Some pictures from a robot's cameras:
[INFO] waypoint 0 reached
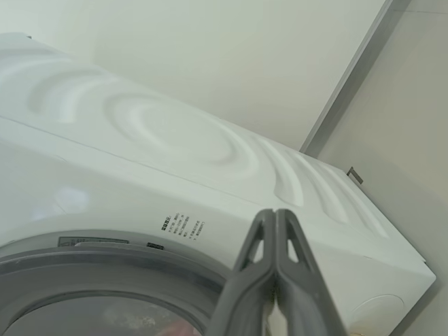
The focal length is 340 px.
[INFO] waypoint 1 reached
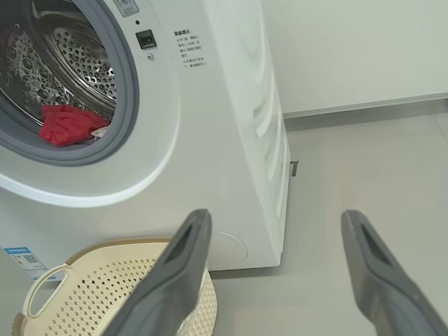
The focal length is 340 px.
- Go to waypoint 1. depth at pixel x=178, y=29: 42 cm
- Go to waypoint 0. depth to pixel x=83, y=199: 37 cm
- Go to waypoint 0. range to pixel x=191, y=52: 89 cm
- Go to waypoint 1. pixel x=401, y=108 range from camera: 108 cm
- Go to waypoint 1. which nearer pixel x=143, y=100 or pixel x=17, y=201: pixel x=143, y=100
